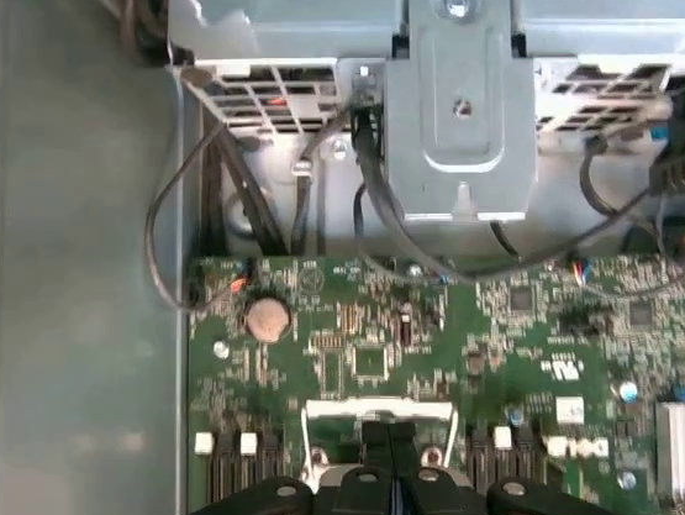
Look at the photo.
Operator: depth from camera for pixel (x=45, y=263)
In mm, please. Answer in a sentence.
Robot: From the viewpoint of this photo, pixel (x=45, y=263) is 139 mm away.
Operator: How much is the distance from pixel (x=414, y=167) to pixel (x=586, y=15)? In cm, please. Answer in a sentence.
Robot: Pixel (x=586, y=15) lies at a distance from pixel (x=414, y=167) of about 7.7 cm.
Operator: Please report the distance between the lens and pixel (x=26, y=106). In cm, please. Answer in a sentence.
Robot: From the lens, pixel (x=26, y=106) is about 13.0 cm away.
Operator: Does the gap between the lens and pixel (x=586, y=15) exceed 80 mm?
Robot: yes
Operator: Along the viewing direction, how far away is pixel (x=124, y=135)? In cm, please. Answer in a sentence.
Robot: Seen from the camera, pixel (x=124, y=135) lies at a depth of 18.6 cm.
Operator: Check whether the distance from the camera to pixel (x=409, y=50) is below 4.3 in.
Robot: no
